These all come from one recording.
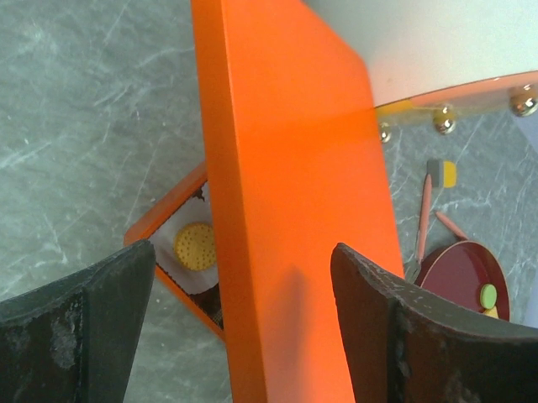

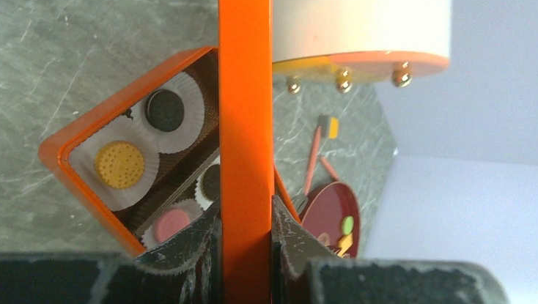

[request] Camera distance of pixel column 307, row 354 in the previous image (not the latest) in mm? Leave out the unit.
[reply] 160
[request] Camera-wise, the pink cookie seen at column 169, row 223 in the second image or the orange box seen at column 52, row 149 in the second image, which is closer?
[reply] orange box
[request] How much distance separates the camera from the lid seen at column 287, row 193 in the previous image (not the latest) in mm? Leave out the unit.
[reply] 164
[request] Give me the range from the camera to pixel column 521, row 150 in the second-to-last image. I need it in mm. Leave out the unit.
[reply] 770
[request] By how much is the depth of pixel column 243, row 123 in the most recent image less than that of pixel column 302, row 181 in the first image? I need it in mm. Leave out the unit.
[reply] 81
